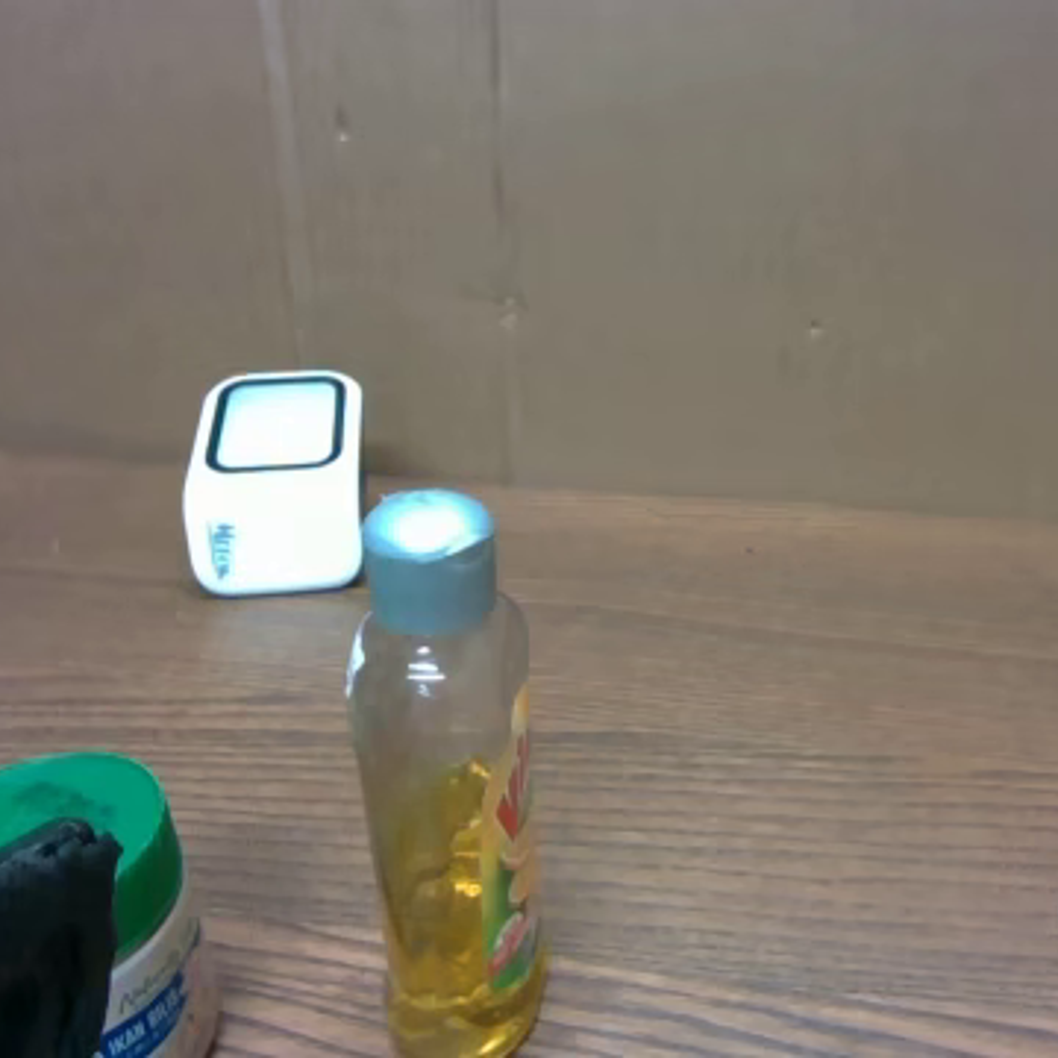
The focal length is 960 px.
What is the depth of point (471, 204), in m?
0.585
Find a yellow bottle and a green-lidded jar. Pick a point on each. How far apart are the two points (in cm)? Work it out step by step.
Yellow bottle: at (442, 656), depth ≈ 22.5 cm
Green-lidded jar: at (98, 789), depth ≈ 25.4 cm
Offset in the image plane ≈ 10.5 cm
Depth offset = 25.4 − 22.5 = 2.9 cm
Total distance = √(offset in the image plane² + depth offset²) = √(10.5² + 2.9²) = 10.9 cm
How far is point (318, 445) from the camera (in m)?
0.524
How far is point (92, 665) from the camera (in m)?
0.453
